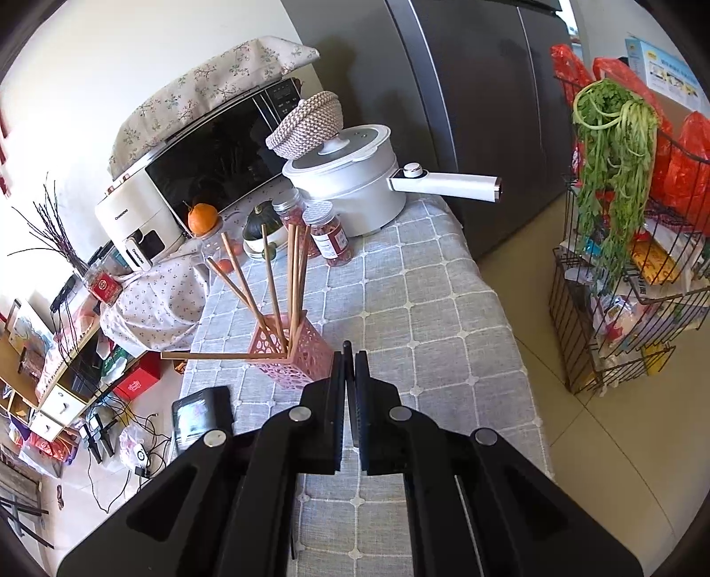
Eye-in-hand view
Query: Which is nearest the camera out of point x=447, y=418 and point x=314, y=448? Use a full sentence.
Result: Measured from the camera, the closer of point x=447, y=418 and point x=314, y=448 is point x=314, y=448.
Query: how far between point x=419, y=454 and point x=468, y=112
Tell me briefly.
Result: Point x=419, y=454 and point x=468, y=112 sit about 63.8 centimetres from each other.
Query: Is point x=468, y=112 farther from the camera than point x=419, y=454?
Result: Yes.
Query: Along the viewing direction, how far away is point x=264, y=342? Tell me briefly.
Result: Point x=264, y=342 has a depth from the camera of 35.8 centimetres.
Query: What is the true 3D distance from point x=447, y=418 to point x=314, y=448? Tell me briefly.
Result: From point x=447, y=418 to point x=314, y=448 it is 26.7 centimetres.
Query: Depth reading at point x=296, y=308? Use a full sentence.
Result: From the look of it, point x=296, y=308 is 31.7 centimetres from the camera.
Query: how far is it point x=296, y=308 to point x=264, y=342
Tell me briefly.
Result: Going straight from point x=296, y=308 to point x=264, y=342 covers 8.5 centimetres.
